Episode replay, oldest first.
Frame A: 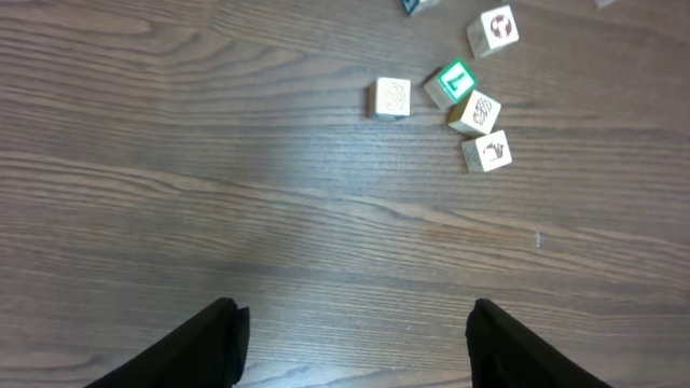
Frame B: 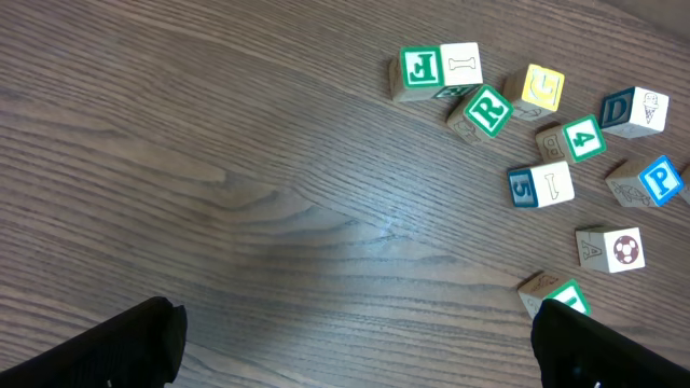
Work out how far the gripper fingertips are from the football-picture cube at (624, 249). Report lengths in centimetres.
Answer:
~26.8 cm
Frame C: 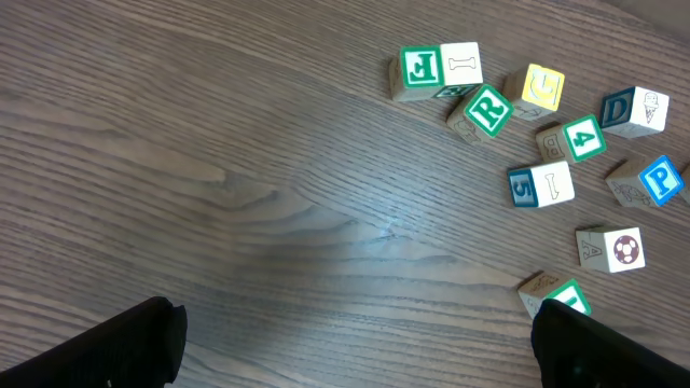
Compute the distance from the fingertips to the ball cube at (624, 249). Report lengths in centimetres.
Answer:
~26.6 cm
